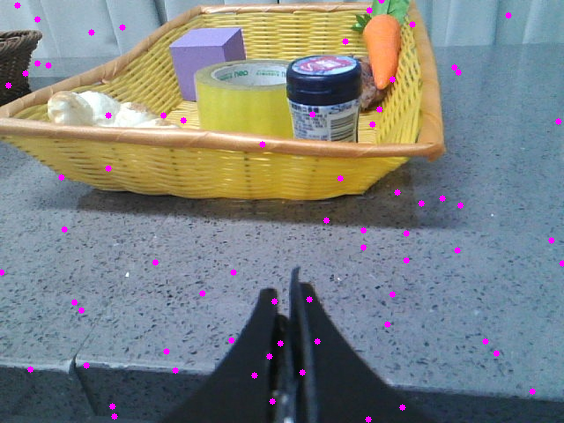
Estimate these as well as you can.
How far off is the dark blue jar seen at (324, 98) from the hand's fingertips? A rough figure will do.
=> Approximately 17 centimetres.
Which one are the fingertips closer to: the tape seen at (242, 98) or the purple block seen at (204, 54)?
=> The tape.
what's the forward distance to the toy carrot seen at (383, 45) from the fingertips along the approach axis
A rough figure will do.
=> Approximately 36 centimetres.
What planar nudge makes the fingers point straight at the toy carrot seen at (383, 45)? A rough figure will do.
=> Right by 10 centimetres, up by 6 centimetres.
